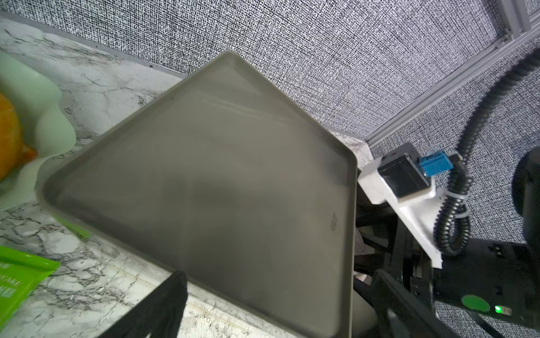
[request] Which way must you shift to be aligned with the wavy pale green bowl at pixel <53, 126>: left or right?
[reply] left
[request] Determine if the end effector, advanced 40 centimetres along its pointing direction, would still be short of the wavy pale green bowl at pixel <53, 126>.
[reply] no
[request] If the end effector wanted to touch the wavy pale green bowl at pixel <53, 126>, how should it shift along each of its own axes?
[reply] 26.4 centimetres left, then 3.0 centimetres up, then 16.2 centimetres forward
